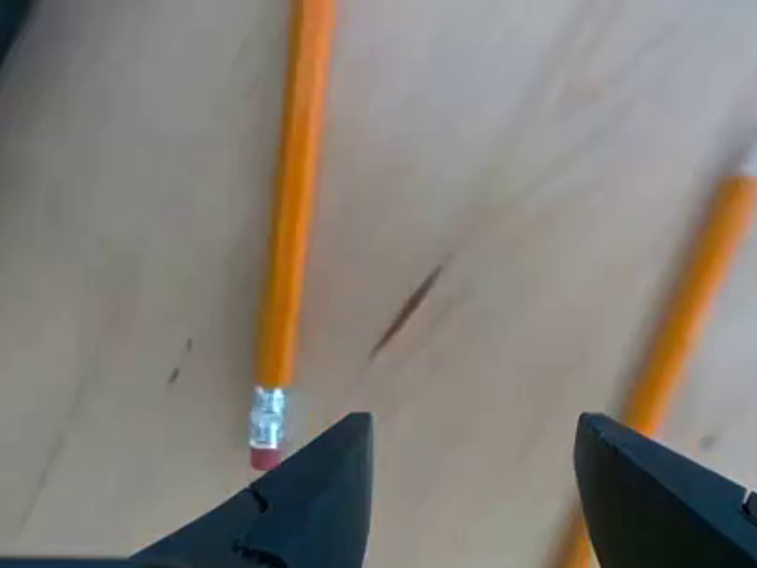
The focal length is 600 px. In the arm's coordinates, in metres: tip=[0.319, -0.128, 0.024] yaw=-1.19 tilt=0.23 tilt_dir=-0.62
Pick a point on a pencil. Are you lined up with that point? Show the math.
Pencil: pixel (735, 210)
Where the gripper would land: (427, 396)
Gap right in the image ≈ 0.070 m
Gap up in the image ≈ 0.041 m
Image right, in the arm's axes = (cos(yaw), sin(yaw)) = (cos(-1.19), sin(-1.19)) = (0.372, -0.928)
Image up, in the arm's axes = (-sin(yaw), cos(yaw)) = (0.928, 0.372)
Move = gap right · image right + gap up · image up = 0.070 · (0.372, -0.928) + 0.041 · (0.928, 0.372) = (0.064, -0.050) m
Target = tip + move = (0.319, -0.128) + (0.064, -0.050) = (0.383, -0.178) m
Distance to move = √(0.064² + (-0.050)²) = 0.081 m
Lined up (within 0.02 m)? 0.081 ≥ 0.02, so no
